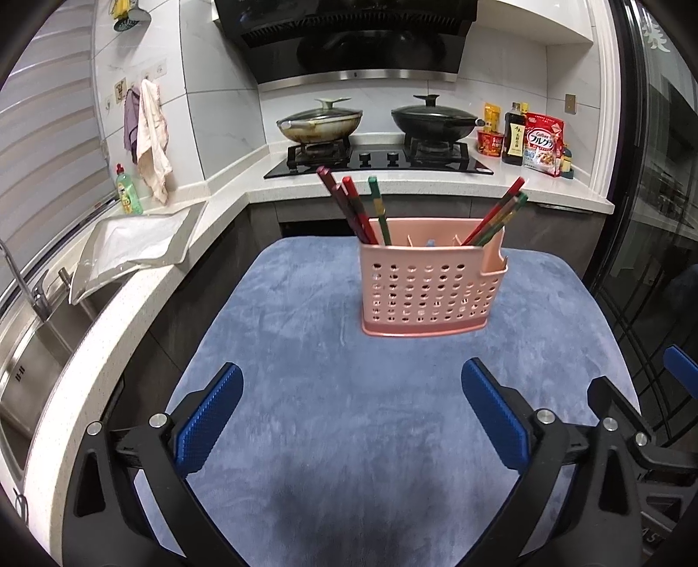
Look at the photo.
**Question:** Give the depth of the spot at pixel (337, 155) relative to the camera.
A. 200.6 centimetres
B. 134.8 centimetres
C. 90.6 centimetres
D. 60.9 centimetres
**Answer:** C

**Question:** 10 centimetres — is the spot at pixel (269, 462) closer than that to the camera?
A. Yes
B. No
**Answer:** B

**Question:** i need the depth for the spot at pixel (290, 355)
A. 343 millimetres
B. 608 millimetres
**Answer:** A

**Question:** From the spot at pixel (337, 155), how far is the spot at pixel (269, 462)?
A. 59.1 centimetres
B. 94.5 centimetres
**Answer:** B

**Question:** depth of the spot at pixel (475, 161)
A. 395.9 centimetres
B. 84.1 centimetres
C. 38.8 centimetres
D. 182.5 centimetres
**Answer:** B

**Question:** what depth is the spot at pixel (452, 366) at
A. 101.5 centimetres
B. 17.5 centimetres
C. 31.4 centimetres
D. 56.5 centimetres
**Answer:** C

